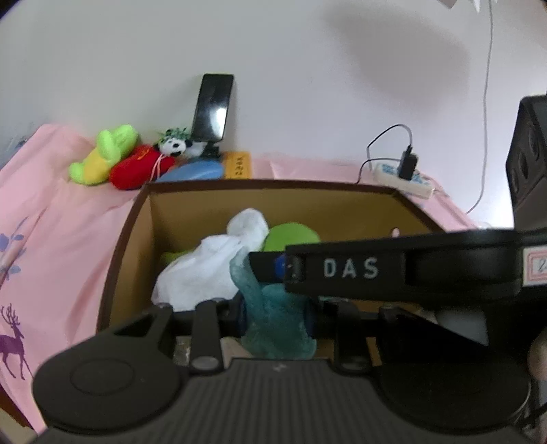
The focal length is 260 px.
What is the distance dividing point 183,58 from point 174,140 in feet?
0.642

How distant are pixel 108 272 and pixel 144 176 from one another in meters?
0.350

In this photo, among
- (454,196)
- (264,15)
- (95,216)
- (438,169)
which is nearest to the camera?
(95,216)

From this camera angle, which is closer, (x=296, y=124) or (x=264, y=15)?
(x=264, y=15)

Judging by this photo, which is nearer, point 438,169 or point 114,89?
point 114,89

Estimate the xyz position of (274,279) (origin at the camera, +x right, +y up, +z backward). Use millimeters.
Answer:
(-4, -27, -128)

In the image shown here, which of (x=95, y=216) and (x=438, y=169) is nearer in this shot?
(x=95, y=216)

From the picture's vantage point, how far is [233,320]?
9.8 cm

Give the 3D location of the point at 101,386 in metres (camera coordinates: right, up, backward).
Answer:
(-0.044, -0.039, -0.040)

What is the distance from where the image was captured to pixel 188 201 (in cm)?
24.7

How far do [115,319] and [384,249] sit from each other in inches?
5.85

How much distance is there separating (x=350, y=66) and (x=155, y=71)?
449 mm

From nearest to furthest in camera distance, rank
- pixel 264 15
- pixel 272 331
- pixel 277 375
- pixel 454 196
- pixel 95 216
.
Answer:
1. pixel 277 375
2. pixel 272 331
3. pixel 95 216
4. pixel 264 15
5. pixel 454 196

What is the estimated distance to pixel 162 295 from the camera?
17.6 cm

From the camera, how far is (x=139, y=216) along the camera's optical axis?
201 millimetres

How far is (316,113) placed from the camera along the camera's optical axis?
0.562m

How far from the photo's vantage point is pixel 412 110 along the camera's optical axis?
579mm

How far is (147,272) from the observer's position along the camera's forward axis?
214 mm

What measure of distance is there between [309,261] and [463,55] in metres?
0.833

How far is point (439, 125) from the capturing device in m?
0.611

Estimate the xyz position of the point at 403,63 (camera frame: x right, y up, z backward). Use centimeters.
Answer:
(30.8, 41.9, -49.8)

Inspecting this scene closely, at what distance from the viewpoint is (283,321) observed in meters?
0.130

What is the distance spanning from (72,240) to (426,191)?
28.95 inches
